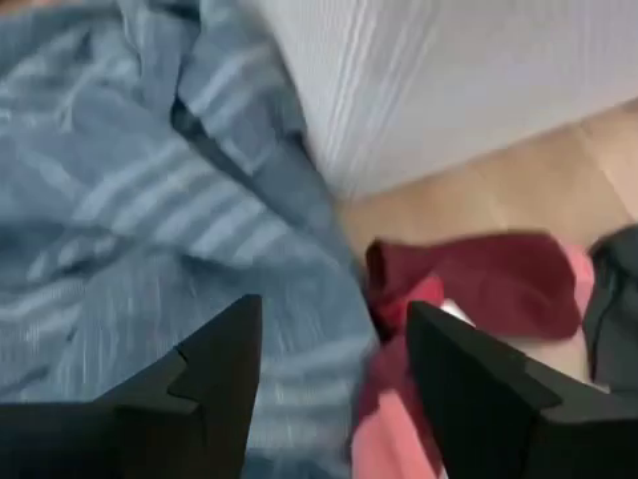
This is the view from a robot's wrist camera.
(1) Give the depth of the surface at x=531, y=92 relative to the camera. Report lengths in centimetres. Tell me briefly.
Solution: Relative to the camera, the surface at x=531, y=92 sits at a depth of 24.3 cm.
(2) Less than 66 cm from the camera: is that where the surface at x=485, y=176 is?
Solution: Yep
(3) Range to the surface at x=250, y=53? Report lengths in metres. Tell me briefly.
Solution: In camera coordinates, the surface at x=250, y=53 has a depth of 0.229 m.
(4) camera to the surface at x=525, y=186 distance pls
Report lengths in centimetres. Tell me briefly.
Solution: Relative to the camera, the surface at x=525, y=186 sits at a depth of 32.4 cm.
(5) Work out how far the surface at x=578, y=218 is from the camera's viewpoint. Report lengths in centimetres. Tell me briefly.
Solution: From the lens, the surface at x=578, y=218 is about 31.8 cm away.
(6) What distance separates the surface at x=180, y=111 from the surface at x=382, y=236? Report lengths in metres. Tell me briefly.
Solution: The distance separating the surface at x=180, y=111 and the surface at x=382, y=236 is roughly 0.151 m.
